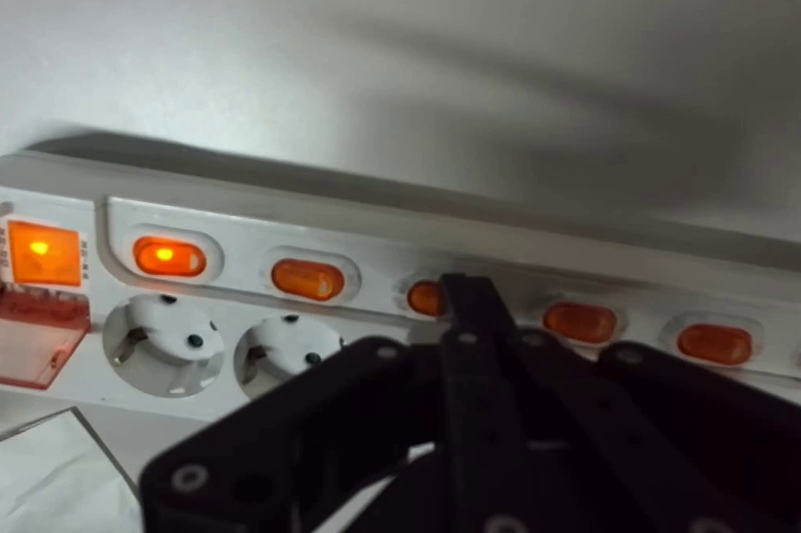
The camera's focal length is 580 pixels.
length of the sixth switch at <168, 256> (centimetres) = 2.3
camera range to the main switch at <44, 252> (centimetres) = 18.0
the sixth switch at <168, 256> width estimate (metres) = 0.013
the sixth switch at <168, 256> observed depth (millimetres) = 177
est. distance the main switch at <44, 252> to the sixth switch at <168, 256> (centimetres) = 3.9
